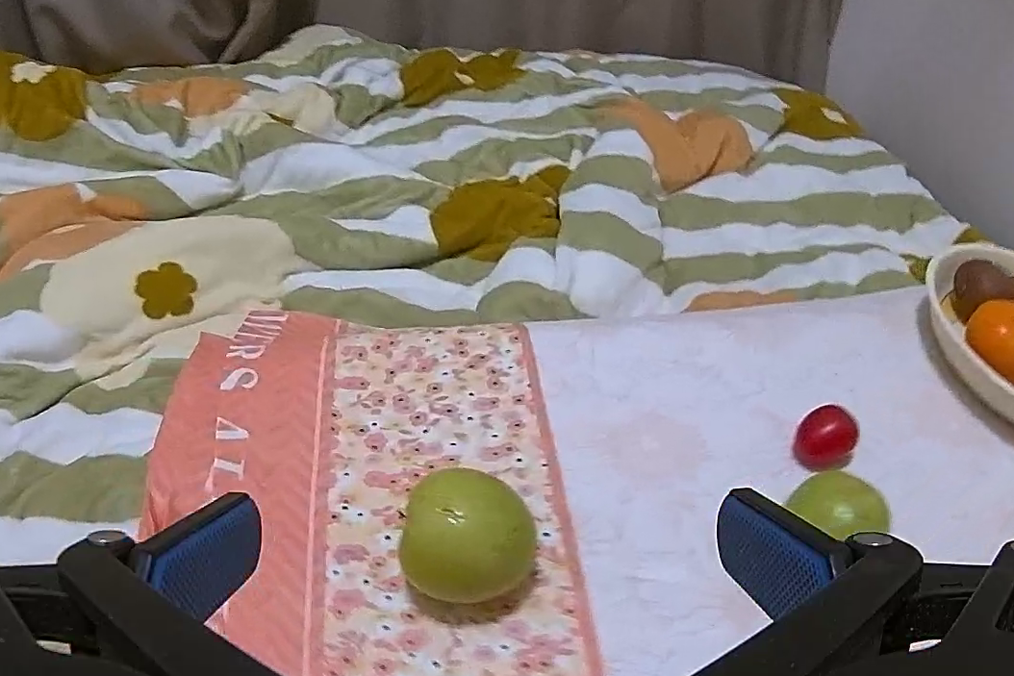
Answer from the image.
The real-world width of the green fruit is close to 2.0 inches.
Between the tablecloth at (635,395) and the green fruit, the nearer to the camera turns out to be the green fruit.
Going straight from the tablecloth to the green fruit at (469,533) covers 5.9 inches.
